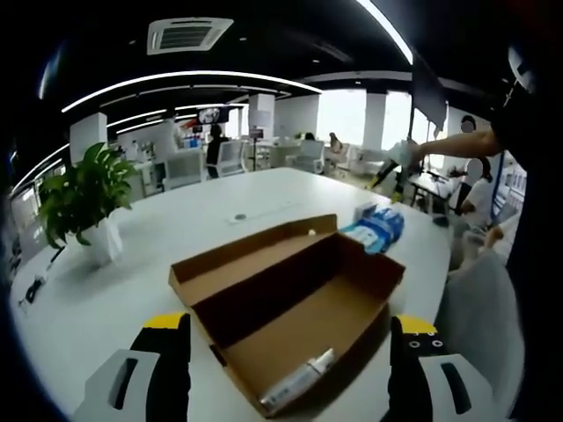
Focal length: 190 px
### The spot at pixel [436, 275] and the spot at pixel [268, 96]: distance in inches? Round it. Tell me briefly.
244 inches or so.

### Hey, which is nearer the camera, the spot at pixel [285, 365] or the spot at pixel [253, 389]? Tell me briefly.
Going with the spot at pixel [253, 389].

### Estimate the camera's range to the spot at pixel [343, 208]. (in inches) Round it. Answer in a sentence.
It's about 28 inches away.

### How much extra distance from the camera does the spot at pixel [268, 96] have compared with the spot at pixel [436, 275] in inches? Round it. Tell me briefly.
Around 169 inches, I think.

### how far apart the spot at pixel [392, 266] and the spot at pixel [285, 365]
(in inches) Round it. Tell me briefly.
Somewhere around 9 inches.

